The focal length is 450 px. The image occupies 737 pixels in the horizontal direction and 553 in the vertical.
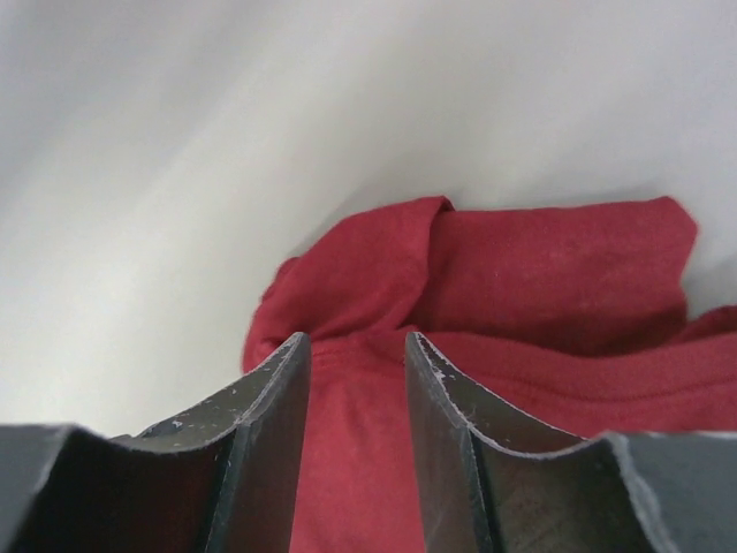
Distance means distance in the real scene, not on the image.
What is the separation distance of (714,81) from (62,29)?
356 millimetres

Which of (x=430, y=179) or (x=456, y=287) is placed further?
(x=430, y=179)

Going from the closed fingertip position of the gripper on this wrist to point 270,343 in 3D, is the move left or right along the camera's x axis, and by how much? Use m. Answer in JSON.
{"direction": "left", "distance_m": 0.041}

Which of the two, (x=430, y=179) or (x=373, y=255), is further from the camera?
(x=430, y=179)

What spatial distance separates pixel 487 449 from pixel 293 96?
0.226 metres

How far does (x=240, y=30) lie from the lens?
0.812ft

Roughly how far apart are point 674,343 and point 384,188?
0.149 meters

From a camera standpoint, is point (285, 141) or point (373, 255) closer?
point (373, 255)

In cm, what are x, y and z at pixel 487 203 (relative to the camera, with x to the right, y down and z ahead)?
(5.9, -3.8, 22.3)

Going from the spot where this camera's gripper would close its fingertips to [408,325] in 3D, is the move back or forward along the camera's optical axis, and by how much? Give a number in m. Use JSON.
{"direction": "forward", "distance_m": 0.051}

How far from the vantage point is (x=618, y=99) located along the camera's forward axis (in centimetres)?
20.9

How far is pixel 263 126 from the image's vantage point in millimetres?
246

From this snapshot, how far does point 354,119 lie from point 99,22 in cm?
17.2

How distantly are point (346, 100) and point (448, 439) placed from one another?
0.201 m

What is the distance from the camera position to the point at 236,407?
0.281 ft

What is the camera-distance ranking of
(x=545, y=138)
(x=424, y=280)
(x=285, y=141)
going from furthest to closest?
(x=285, y=141), (x=545, y=138), (x=424, y=280)

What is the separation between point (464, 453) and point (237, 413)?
0.042 meters

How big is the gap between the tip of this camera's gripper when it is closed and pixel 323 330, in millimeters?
53

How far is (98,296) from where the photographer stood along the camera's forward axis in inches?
10.81

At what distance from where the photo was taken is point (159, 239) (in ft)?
0.863

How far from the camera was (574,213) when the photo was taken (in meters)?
0.192

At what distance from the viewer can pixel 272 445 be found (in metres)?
0.085

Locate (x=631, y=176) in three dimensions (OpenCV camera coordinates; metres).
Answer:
(0.123, -0.048, 0.209)

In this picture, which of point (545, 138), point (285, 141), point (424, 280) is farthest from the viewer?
point (285, 141)

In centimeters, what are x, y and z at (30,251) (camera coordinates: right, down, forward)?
(-21.6, -1.8, 28.5)

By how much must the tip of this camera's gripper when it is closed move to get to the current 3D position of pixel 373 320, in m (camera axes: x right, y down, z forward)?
(0.006, -0.003, 0.046)

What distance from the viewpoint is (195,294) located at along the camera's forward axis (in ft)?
0.851
